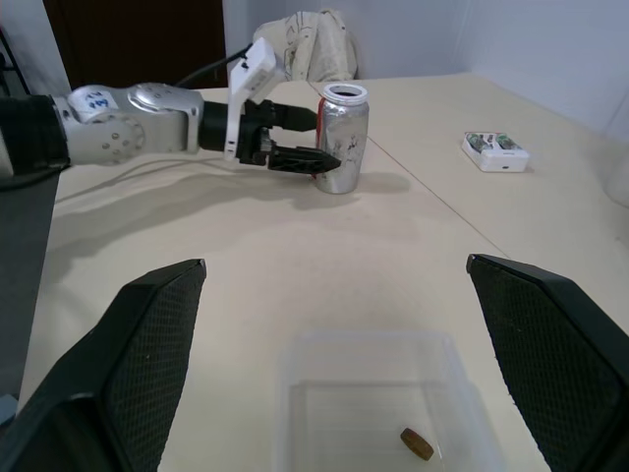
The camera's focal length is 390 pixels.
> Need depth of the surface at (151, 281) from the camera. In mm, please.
75
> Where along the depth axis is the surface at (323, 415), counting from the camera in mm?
238
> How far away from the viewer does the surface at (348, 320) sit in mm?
298
